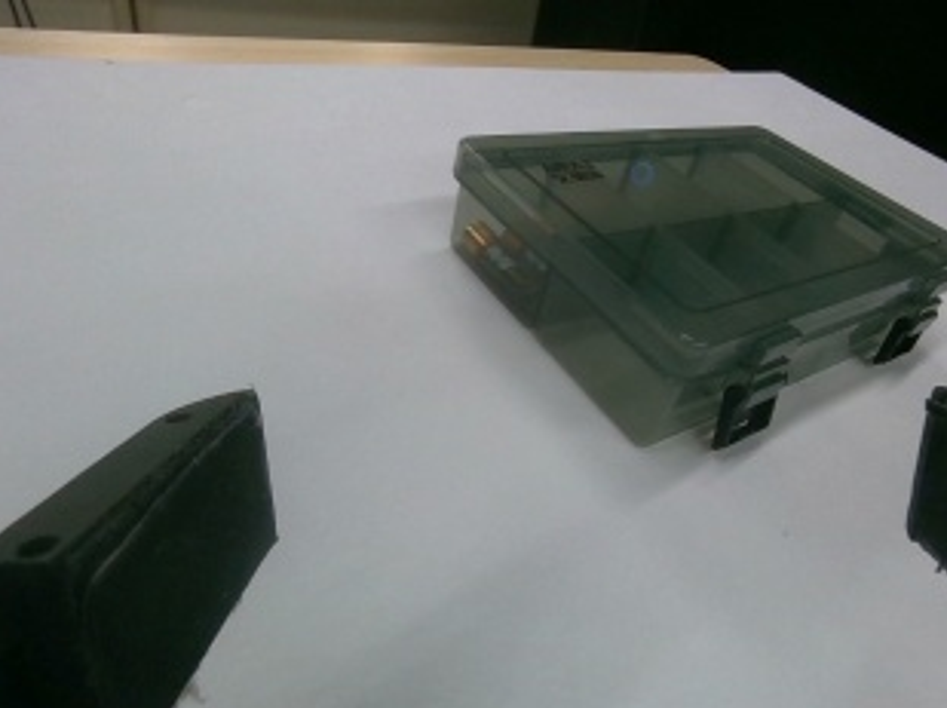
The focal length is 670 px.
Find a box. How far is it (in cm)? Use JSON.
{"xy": [703, 268], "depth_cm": 22.9}
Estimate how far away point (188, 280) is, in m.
0.227
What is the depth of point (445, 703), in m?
0.146
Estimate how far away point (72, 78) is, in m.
0.311
